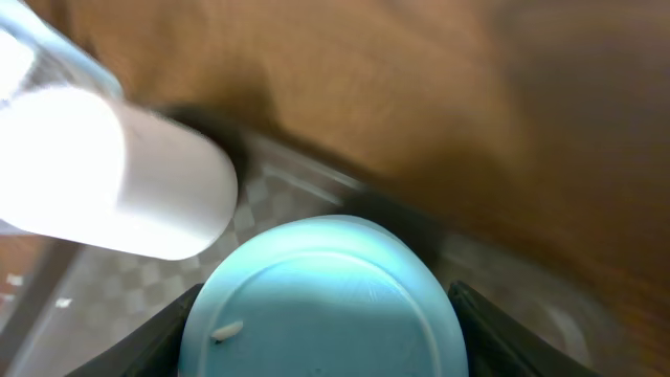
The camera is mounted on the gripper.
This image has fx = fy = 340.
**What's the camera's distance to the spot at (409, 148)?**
0.199m

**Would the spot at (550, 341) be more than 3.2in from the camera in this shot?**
yes

